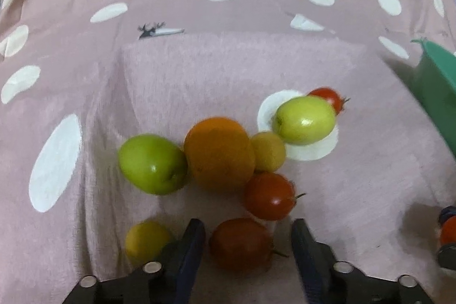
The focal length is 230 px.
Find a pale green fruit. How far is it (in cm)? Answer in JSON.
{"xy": [304, 120], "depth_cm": 14.6}
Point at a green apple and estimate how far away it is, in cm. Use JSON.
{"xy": [151, 164], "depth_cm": 11.4}
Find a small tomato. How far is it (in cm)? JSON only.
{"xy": [329, 97], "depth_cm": 17.0}
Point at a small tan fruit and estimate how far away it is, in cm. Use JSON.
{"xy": [268, 151], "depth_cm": 13.7}
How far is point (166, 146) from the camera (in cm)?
12.0
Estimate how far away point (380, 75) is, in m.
0.199
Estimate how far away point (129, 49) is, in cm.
16.5
